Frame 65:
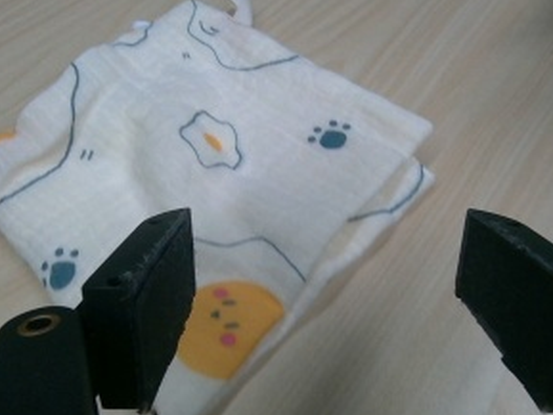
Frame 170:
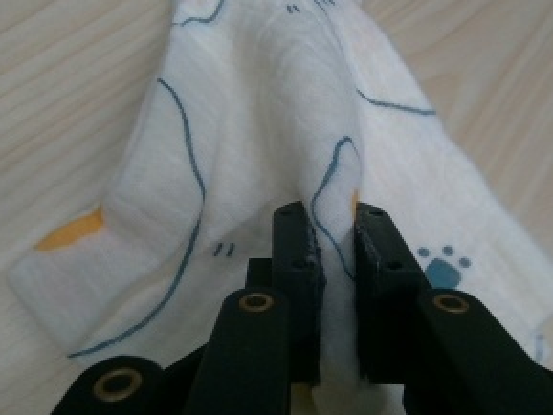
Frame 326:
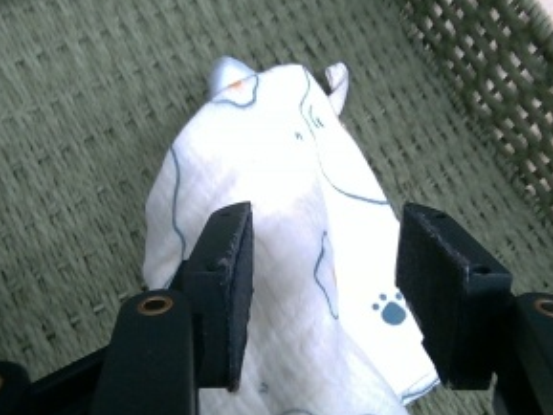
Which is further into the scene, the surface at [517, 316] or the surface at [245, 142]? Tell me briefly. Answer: The surface at [245, 142] is deeper.
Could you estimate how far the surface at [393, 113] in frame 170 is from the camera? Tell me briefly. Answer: I'd say 116 millimeters.
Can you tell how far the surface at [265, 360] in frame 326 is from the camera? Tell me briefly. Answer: Around 132 millimeters.
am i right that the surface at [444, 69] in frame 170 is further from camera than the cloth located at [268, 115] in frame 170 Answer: yes
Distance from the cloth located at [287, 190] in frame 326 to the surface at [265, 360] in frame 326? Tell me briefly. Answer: approx 59 millimeters
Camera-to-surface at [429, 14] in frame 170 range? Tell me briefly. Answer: 168 millimeters or so.
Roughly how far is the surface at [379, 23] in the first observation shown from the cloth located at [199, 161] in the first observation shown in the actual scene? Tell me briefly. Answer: Estimated: 147 millimeters.
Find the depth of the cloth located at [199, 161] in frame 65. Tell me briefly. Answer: Looks like 164 millimeters.
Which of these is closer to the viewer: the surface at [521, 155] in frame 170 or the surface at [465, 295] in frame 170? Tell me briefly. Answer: The surface at [465, 295] in frame 170 is closer.
